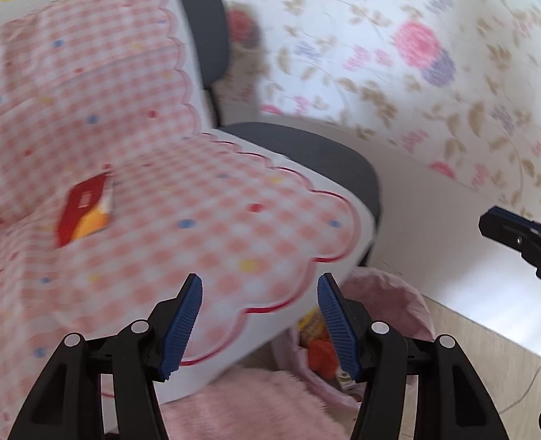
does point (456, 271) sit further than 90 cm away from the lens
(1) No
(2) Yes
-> 1
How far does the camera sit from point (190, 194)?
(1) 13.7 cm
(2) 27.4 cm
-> 2
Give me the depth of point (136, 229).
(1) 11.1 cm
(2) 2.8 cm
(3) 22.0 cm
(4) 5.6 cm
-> 3
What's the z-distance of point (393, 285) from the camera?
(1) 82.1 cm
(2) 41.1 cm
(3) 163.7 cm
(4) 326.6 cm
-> 2
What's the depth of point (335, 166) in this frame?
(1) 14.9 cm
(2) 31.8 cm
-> 2
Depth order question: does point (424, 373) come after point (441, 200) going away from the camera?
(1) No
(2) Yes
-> 1
